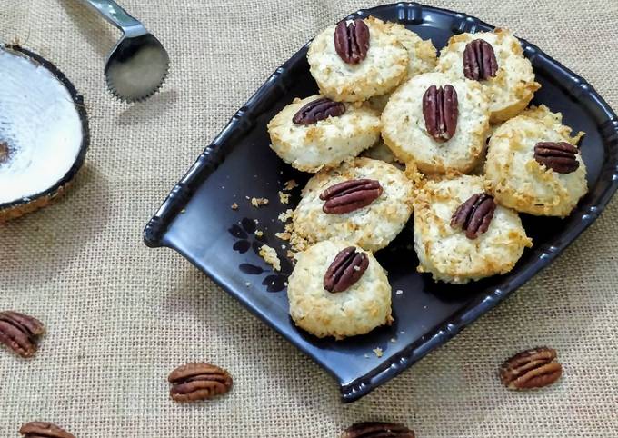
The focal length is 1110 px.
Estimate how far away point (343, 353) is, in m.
0.501
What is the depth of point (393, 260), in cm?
52.8
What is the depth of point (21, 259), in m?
0.564
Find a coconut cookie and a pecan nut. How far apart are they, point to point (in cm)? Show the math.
Coconut cookie: at (353, 205), depth ≈ 51.4 cm
Pecan nut: at (531, 369), depth ≈ 52.4 cm
Difference in the image plane ≈ 11.4 cm
Depth difference = 52.4 - 51.4 = 1.0 cm
Distance = √(difference in the image plane² + depth difference²) = √(11.4² + 1.0²) = 11.4 cm
